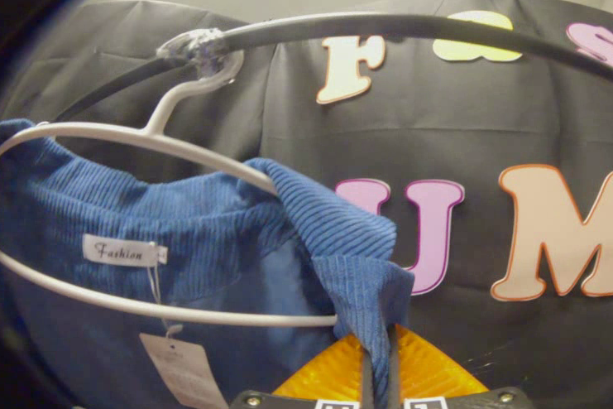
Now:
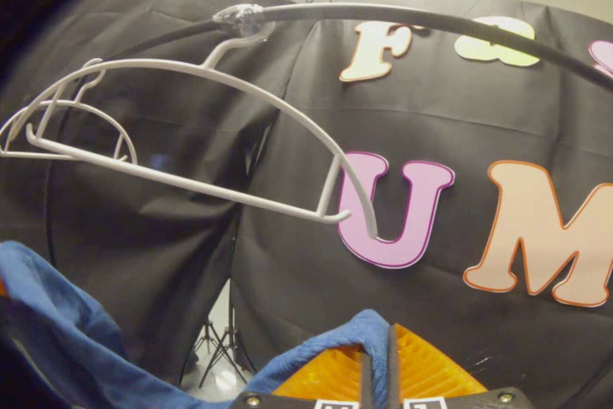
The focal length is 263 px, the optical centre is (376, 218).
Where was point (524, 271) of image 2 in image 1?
[551, 274]
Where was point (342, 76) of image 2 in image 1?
[319, 98]
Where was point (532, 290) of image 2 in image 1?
[561, 290]
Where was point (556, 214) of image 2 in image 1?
[573, 212]
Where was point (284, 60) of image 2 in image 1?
[253, 89]
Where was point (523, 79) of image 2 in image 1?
[512, 75]
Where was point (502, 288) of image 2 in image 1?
[532, 295]
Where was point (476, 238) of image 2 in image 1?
[497, 250]
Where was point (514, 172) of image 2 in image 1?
[525, 176]
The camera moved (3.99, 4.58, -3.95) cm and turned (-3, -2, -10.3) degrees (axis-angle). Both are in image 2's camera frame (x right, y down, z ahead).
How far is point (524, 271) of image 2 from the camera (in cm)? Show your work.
In image 1: (551, 274)
Lens distortion: too large to triangulate
Depth ~ 47.1 cm
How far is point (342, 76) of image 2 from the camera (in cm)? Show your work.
In image 1: (319, 98)
Lens distortion: too large to triangulate
Depth ~ 71.0 cm
